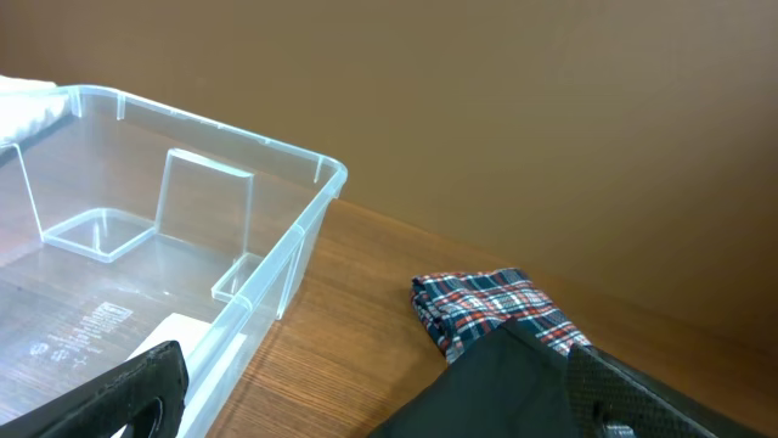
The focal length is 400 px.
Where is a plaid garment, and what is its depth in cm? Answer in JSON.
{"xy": [466, 303], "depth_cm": 40.5}
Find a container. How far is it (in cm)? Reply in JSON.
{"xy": [163, 206], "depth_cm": 41.4}
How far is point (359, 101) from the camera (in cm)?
58.4
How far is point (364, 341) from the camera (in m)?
0.377
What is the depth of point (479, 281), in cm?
45.4
